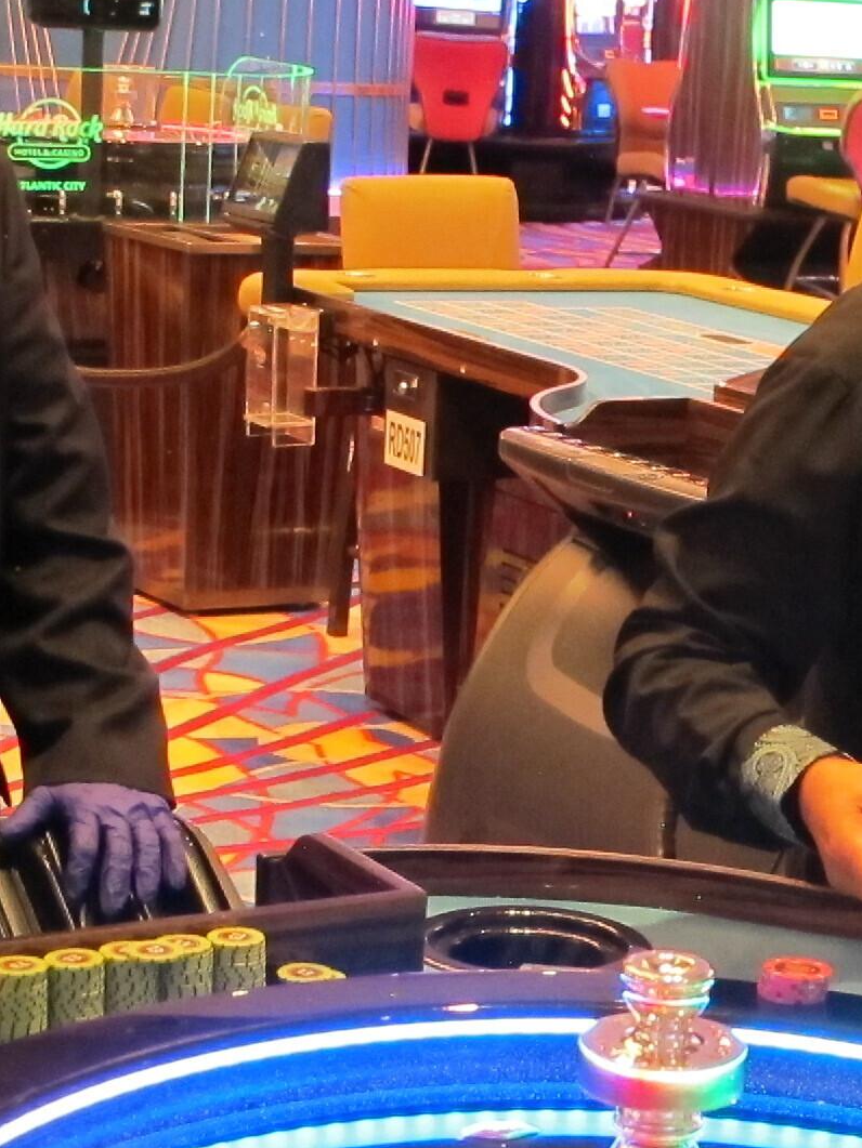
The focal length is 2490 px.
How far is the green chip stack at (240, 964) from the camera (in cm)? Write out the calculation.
Endpoints: (237, 926), (237, 993)
True size ≈ 3.3 cm
Size in the image = 993 − 926 = 67 px
Depth = focal length × true size / size in the image = 2490 × 3.3 / 67 = 122.6 cm
